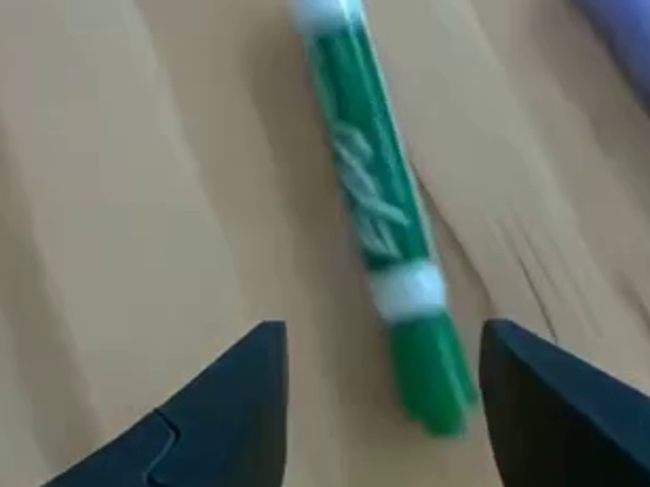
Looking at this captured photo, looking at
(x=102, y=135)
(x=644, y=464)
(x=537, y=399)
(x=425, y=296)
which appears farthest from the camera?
(x=102, y=135)

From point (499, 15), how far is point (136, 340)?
5.31 inches

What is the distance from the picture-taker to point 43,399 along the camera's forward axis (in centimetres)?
16.7

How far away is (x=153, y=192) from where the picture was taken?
0.590 ft

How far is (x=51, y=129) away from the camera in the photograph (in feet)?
0.599

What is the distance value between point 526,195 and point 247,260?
0.077m

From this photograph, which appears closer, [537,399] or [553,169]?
[537,399]

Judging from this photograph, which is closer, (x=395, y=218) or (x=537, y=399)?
(x=537, y=399)

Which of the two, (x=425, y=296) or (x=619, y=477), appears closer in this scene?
(x=619, y=477)

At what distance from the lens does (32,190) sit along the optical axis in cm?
17.8

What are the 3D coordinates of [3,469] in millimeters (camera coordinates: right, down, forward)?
(-76, 53, 162)

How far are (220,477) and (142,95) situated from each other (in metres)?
0.144

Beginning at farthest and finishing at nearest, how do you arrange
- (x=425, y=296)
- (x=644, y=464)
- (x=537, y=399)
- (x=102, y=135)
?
(x=102, y=135)
(x=425, y=296)
(x=537, y=399)
(x=644, y=464)

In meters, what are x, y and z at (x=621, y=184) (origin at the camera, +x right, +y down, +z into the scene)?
(0.081, -0.016, 0.187)

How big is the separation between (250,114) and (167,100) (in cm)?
2.3

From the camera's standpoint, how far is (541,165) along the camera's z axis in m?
0.188

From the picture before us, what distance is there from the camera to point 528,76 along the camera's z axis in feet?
0.635

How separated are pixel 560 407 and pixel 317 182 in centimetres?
11.3

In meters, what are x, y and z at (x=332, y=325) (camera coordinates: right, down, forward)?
(0.002, 0.021, 0.174)

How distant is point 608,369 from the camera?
17.5 centimetres

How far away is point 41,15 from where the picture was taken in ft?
0.624

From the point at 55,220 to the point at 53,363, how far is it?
3.6 centimetres

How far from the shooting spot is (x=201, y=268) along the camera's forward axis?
0.176m
